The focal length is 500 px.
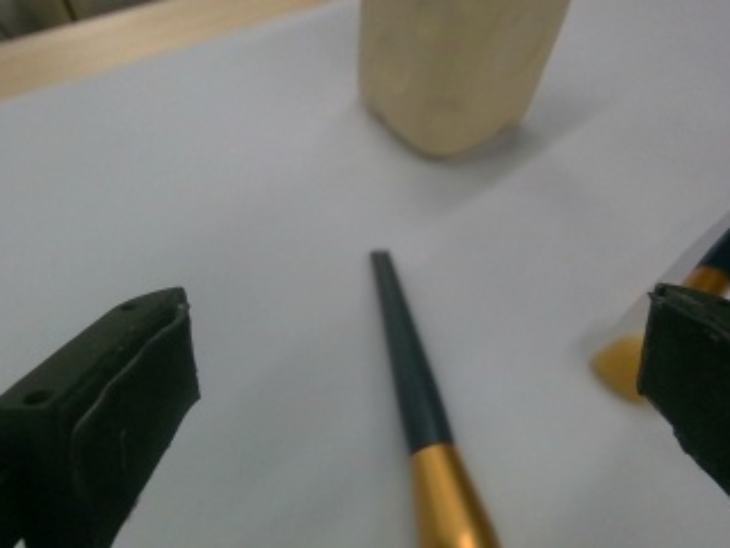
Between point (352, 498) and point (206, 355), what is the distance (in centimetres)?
8.0

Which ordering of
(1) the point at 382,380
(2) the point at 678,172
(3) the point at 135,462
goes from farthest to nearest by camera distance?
(2) the point at 678,172, (1) the point at 382,380, (3) the point at 135,462

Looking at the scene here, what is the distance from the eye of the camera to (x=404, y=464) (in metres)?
0.180

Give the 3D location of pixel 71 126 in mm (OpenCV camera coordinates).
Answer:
(-160, -80, 270)

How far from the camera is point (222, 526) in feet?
0.542

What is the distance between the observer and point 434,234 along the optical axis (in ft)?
0.800

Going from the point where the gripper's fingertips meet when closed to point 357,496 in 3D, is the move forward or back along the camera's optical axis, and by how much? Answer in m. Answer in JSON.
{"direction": "forward", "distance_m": 0.060}

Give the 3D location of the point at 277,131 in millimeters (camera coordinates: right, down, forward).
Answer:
(-49, -80, 279)

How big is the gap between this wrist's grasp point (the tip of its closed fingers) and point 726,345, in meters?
0.060

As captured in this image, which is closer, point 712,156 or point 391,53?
point 391,53

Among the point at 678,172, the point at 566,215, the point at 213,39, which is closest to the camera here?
the point at 566,215

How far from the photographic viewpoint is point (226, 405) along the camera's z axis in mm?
189

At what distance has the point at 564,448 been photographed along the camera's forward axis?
0.187 meters

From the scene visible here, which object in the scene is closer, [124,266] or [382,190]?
[124,266]

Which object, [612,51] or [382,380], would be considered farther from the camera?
[612,51]

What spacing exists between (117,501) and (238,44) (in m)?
0.320

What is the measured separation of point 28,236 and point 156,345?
0.642 ft

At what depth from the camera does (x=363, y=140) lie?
0.916 feet

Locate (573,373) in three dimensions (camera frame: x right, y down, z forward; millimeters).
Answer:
(87, 42, 206)

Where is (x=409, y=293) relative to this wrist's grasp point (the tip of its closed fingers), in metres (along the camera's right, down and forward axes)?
(0.010, 0.001, 0.109)

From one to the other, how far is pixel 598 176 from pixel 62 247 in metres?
0.276

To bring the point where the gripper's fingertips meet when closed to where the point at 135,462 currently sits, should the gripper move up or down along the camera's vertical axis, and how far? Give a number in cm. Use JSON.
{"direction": "down", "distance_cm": 1.9}

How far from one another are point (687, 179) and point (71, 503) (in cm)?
32.1

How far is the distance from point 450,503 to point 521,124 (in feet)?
0.743

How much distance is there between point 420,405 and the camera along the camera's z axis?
7.00 inches

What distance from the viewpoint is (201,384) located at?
0.193 metres

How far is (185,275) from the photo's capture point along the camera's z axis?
22.1cm
